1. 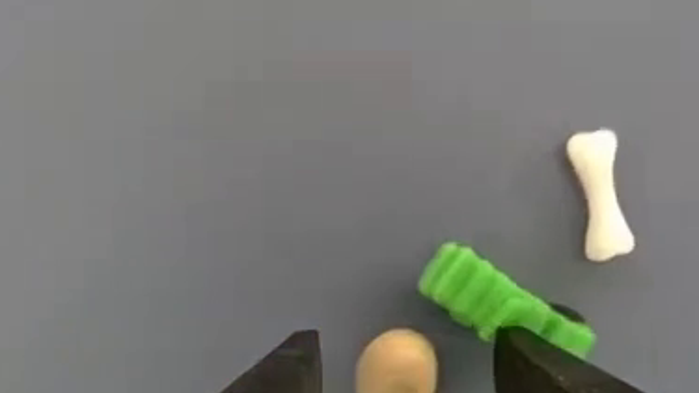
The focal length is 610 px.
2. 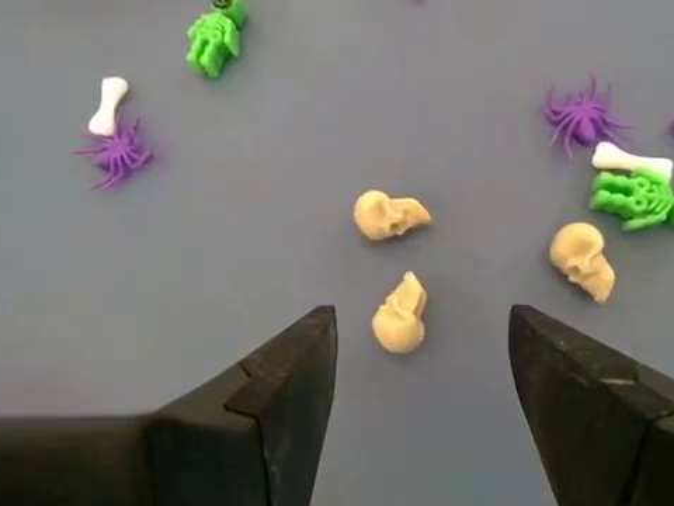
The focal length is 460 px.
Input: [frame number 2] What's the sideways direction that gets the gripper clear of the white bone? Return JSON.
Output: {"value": "left"}
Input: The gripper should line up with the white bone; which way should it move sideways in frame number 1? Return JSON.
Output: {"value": "right"}
